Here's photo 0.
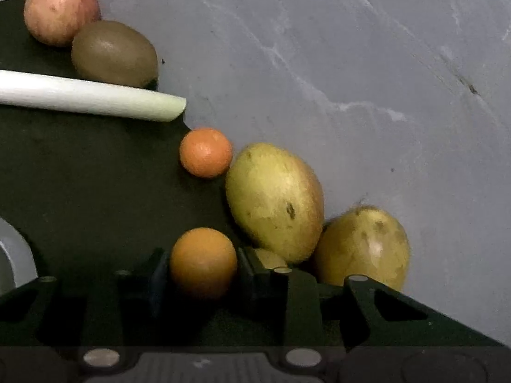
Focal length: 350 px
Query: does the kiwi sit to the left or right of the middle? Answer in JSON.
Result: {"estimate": "left"}
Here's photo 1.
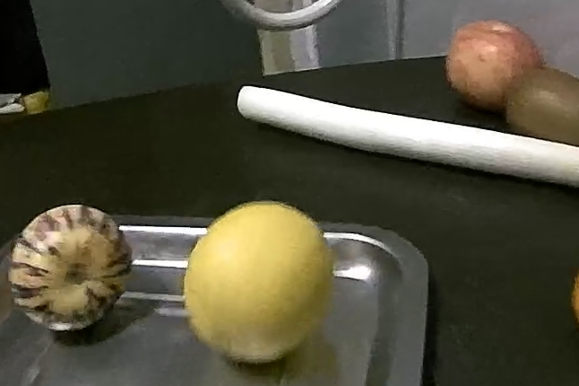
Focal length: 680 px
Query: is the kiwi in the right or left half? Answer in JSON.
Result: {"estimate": "right"}
